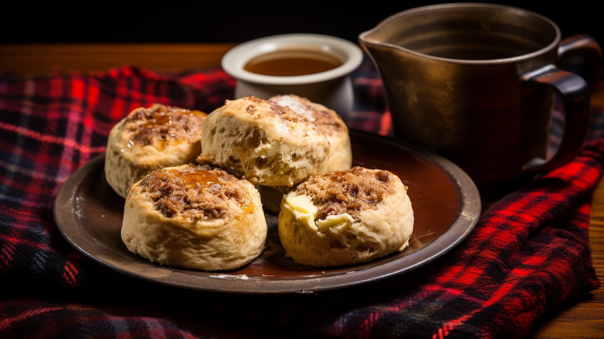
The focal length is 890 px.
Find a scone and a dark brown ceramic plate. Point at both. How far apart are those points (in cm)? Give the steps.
Scone: pixel (195, 219), depth: about 42.6 cm
Dark brown ceramic plate: pixel (271, 267), depth: about 44.6 cm
Gap in the image plane: about 4.4 cm
Depth gap = 44.6 - 42.6 = 2.0 cm
Straight-line distance = sqrt(gap in the image plane^2 + depth gap^2) = sqrt(4.4^2 + 2.0^2) = 4.8 cm
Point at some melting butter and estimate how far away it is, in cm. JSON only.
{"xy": [310, 213], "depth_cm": 44.2}
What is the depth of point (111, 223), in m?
0.487
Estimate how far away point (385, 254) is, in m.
0.444
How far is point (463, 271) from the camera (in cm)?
45.4
